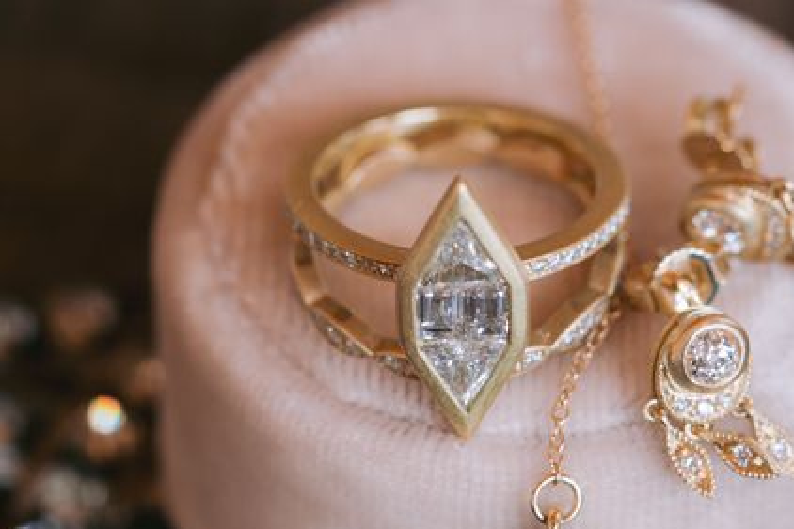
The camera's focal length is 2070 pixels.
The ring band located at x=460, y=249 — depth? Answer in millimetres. 122 millimetres
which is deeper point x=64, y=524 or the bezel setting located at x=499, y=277 Point x=64, y=524
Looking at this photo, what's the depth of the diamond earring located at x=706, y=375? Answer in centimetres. 12.5 centimetres
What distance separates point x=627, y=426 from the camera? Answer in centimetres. 13.0 centimetres
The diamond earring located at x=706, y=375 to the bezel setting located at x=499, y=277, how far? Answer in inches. 0.5 inches
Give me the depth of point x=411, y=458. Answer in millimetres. 129 millimetres
